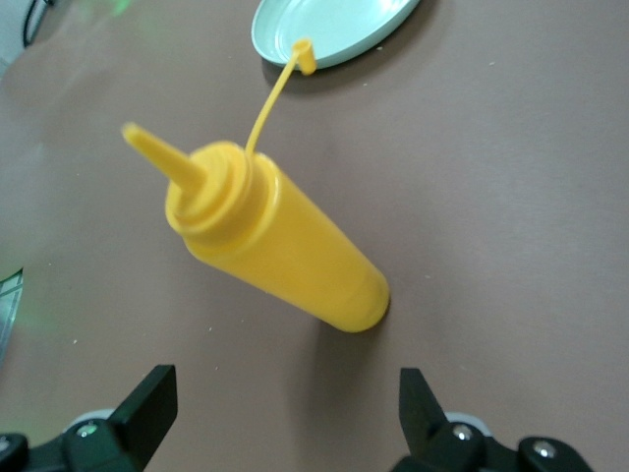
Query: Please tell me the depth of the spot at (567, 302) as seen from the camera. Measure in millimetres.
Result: 199 mm
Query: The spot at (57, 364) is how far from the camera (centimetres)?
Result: 37.0 cm
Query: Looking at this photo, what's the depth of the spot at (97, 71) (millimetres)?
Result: 643 mm
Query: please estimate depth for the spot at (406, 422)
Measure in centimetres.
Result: 13.8 cm
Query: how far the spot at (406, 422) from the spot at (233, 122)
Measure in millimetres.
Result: 348 mm
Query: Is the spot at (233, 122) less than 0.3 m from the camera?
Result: No
